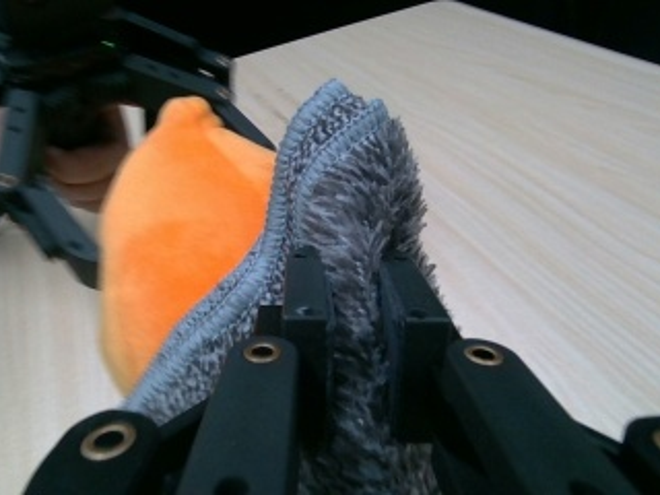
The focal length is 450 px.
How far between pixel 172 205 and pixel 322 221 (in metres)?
0.06

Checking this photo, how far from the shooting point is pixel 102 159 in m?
0.23

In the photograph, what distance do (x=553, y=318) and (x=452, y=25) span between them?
0.45 m

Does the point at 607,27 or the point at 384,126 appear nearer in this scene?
the point at 384,126

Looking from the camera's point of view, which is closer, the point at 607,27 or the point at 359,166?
the point at 359,166

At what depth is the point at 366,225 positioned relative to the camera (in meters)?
0.10

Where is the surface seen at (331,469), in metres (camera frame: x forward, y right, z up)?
(0.080, 0.000, -0.040)

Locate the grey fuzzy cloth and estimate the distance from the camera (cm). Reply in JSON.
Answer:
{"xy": [349, 207], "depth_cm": 9.5}

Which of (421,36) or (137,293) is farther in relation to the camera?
(421,36)

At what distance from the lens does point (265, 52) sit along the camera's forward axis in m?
0.55

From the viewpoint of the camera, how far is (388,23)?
0.58 meters

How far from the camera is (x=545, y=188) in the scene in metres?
0.32

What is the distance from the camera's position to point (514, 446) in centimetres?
5.2

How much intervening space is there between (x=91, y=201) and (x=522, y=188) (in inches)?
11.07

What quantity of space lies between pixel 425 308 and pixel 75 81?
18.2cm

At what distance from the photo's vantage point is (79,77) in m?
0.18

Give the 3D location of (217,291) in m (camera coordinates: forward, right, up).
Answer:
(0.099, -0.025, -0.010)

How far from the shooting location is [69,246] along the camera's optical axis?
0.14m
